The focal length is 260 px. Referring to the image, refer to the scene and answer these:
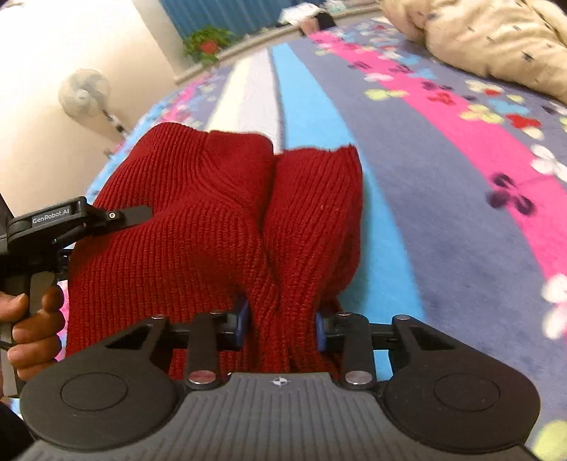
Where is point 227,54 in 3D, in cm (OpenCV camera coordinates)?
(-40.5, -139.7, 165.0)

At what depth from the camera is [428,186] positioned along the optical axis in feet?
0.831

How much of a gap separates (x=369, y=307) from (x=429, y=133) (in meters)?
0.268

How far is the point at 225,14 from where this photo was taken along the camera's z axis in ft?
5.884

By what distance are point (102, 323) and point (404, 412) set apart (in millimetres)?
165

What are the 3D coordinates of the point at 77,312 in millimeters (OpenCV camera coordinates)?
(-134, 50, 132)

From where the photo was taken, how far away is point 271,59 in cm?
98.4

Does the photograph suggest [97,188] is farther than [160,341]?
Yes

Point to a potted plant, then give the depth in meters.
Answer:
[207,41], 1.665 meters

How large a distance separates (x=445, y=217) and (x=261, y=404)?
24.5 centimetres

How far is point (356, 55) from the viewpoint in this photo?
66.9 cm

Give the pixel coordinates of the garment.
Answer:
[198, 220]

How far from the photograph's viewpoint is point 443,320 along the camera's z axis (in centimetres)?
16.9

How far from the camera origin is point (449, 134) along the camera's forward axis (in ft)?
0.961

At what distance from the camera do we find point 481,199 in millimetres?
216

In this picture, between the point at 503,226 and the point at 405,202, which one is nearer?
the point at 503,226

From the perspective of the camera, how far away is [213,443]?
37mm

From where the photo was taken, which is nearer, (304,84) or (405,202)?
(405,202)

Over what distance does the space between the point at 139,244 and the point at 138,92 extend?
2255 millimetres

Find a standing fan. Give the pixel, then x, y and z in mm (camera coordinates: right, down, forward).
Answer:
(85,94), at (-1460, -1070, 1364)
